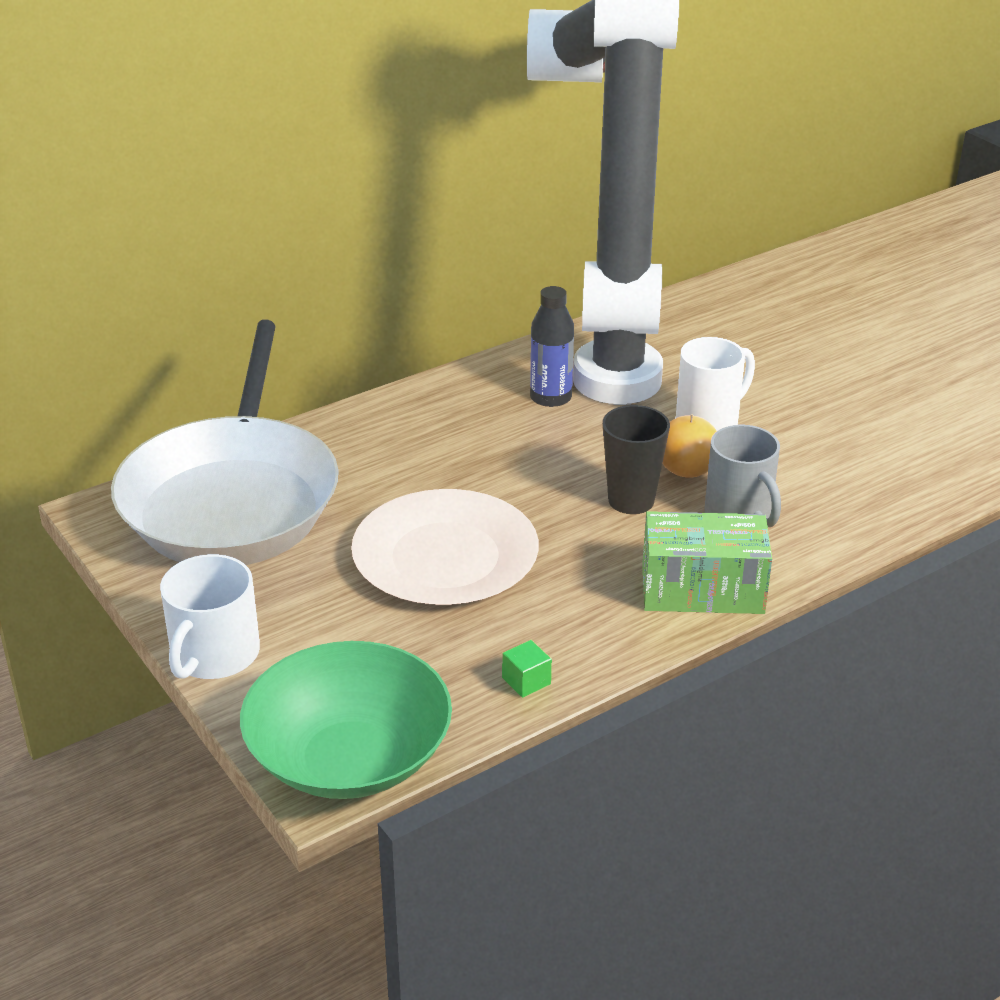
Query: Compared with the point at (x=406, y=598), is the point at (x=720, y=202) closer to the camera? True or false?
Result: false
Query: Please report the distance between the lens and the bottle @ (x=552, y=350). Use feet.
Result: Depth: 6.2 feet.
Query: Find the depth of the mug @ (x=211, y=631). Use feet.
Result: The depth is 5.0 feet.
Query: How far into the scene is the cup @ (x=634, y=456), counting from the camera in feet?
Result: 5.6 feet from the camera.
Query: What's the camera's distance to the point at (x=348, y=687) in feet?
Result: About 4.9 feet from the camera.
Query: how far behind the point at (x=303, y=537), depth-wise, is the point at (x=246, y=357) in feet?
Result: The point at (x=246, y=357) sits 1.5 feet further back.
